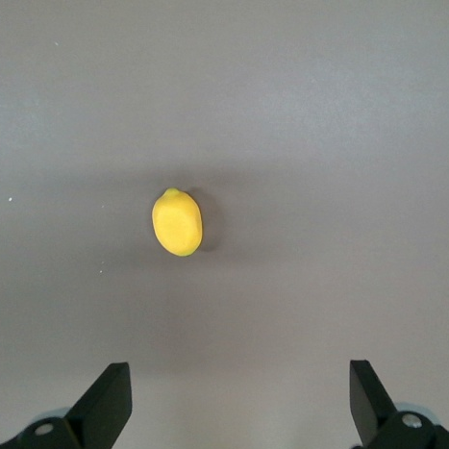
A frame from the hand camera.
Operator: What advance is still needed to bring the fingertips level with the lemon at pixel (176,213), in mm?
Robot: 313
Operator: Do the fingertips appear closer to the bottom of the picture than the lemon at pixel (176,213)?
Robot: yes
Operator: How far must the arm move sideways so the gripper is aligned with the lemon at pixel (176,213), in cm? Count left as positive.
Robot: 9.8
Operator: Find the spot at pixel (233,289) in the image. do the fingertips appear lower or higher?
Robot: lower
